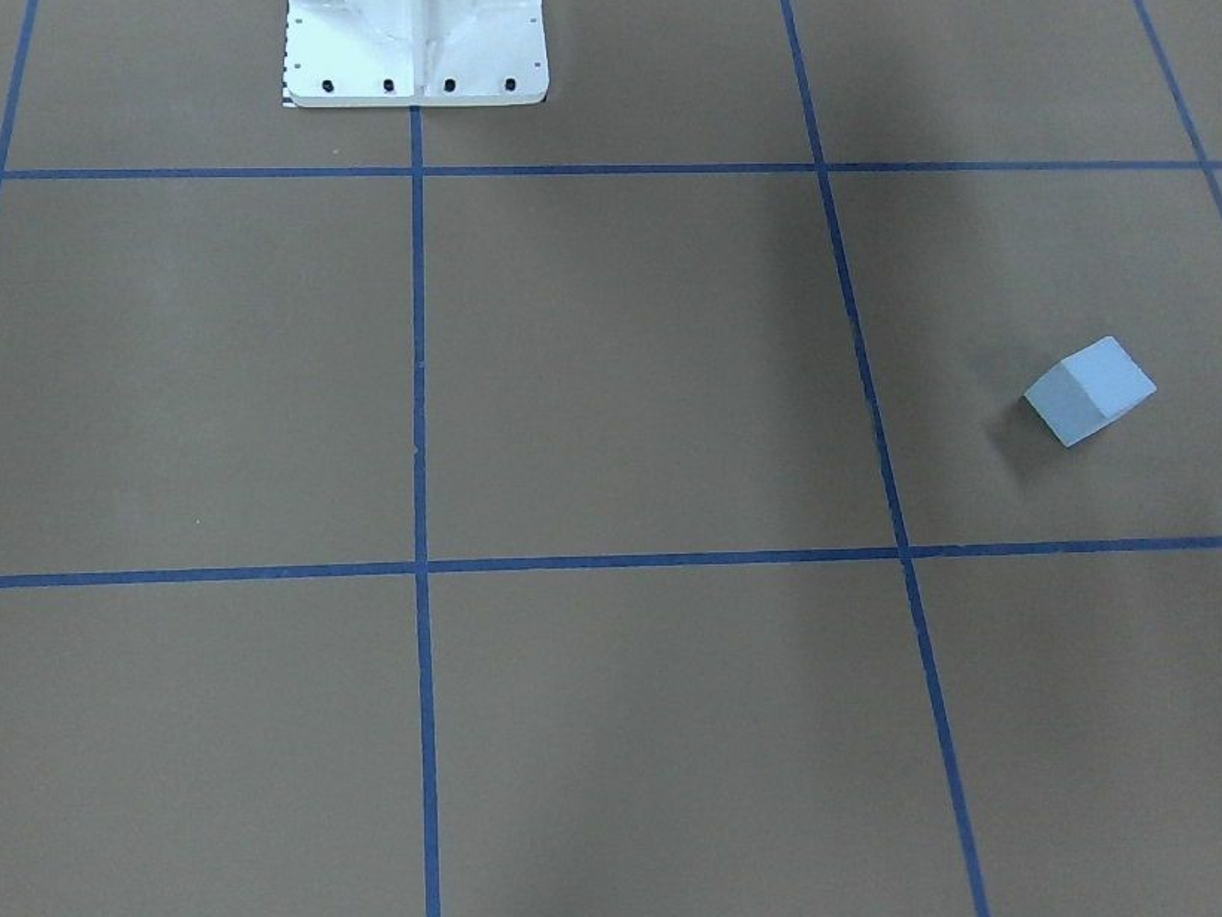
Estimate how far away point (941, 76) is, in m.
1.073
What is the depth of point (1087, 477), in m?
0.890
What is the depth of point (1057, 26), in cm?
112.0
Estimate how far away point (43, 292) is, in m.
0.919
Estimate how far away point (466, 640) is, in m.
0.811
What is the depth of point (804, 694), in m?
0.806
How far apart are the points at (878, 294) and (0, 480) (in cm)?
79.5
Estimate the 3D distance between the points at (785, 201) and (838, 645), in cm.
43.8
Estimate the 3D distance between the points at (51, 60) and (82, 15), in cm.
7.1
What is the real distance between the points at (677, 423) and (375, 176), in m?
0.375
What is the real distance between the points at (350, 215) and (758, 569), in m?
0.491
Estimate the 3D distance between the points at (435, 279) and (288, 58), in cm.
29.6
